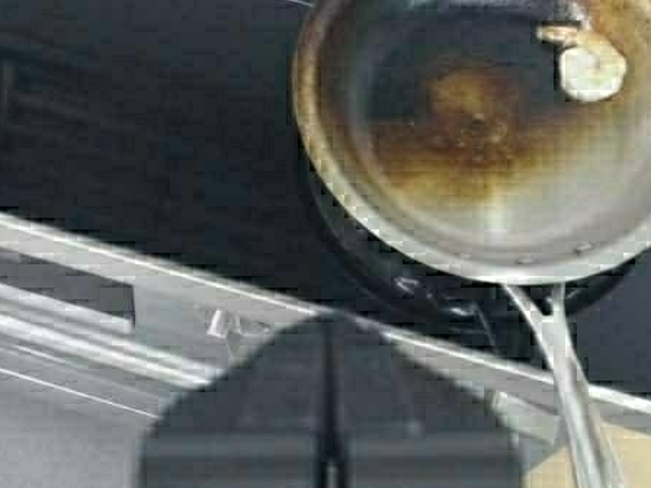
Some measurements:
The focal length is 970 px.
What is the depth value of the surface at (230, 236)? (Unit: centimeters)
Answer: Maybe 46.3 centimeters.
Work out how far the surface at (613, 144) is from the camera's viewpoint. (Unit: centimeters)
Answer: That's 48.7 centimeters.
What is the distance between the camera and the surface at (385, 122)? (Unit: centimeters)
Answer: Depth: 49.3 centimeters.
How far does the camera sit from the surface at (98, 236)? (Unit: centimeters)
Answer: It's roughly 46.1 centimeters from the lens.
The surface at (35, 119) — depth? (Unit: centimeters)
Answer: 48.3 centimeters.
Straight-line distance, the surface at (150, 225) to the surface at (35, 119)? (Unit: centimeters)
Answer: About 8.2 centimeters apart.
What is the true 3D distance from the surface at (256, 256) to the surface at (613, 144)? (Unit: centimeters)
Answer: 19.0 centimeters
